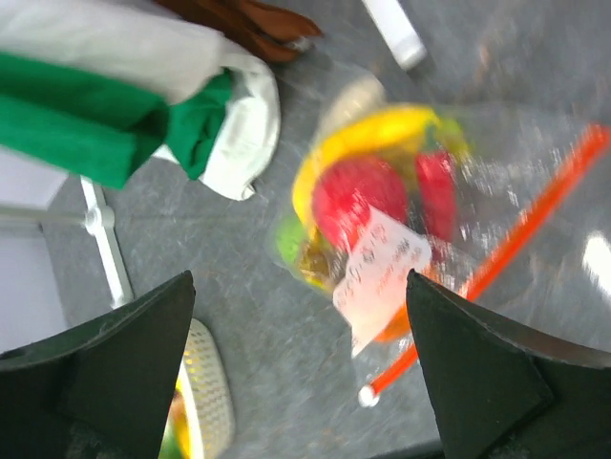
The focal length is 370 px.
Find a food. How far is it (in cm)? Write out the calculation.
Position in the image: (355, 184)
Edge pixels: (315, 221), (399, 176)
Span in the image = sqrt((399 - 315)^2 + (221 - 176)^2) = 95 px
Real span: about 7.7 cm
Depth = focal length * real span / span in the image = 370 * 7.7 / 95 = 30.0 cm
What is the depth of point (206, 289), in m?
0.562
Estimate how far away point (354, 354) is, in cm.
32.7
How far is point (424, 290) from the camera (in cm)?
12.9
